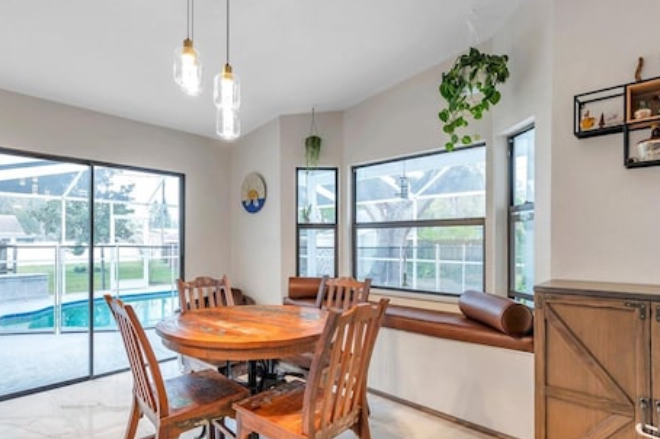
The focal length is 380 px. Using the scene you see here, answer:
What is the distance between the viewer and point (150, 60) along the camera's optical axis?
2805 mm

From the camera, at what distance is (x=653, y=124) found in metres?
2.09

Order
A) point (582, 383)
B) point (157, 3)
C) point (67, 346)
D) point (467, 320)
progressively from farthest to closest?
point (67, 346), point (467, 320), point (157, 3), point (582, 383)

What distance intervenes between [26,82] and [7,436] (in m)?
2.63

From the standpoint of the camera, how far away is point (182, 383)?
2022mm

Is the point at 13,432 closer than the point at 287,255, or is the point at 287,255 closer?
the point at 13,432

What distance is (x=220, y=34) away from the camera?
262 cm

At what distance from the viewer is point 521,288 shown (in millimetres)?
3042

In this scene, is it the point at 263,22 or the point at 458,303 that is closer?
the point at 263,22

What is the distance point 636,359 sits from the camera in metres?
1.73

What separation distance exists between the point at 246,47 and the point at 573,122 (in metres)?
2.19

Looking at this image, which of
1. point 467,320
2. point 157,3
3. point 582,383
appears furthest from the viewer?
point 467,320

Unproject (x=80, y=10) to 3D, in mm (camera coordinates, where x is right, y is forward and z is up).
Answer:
(-1513, 2218, 1251)

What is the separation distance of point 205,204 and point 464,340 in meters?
3.17

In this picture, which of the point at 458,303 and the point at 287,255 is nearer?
the point at 458,303

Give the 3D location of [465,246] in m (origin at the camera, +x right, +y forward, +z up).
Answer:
(1.17, 3.44, -0.25)

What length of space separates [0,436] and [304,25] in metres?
3.47

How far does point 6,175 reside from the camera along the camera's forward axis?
2955 mm

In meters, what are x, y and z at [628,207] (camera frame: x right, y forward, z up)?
(1.59, 2.20, 0.05)

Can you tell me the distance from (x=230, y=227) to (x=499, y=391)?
3349 millimetres

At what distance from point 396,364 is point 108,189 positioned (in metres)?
3.18

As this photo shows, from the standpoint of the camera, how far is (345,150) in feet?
13.9

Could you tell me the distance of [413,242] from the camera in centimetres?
380
